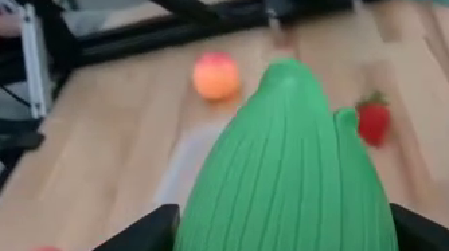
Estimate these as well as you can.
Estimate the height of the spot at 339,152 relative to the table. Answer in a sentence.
Relative to the table, the height of the spot at 339,152 is 21.2 centimetres.
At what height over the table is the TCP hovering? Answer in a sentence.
The tool tip's height over the table is 18.5 centimetres.
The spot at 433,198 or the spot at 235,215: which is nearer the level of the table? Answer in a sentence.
The one that's lower is the spot at 433,198.
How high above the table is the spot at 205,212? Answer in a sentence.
The spot at 205,212 is 21.2 centimetres above the table.
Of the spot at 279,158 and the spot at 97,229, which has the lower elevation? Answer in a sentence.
The one that's lower is the spot at 97,229.
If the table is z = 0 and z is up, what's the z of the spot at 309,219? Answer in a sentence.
Measured up from the table, the spot at 309,219 is at 21.1 centimetres.
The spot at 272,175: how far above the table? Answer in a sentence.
Relative to the table, the height of the spot at 272,175 is 21.6 centimetres.
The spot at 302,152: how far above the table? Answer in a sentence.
The spot at 302,152 is 21.6 centimetres above the table.
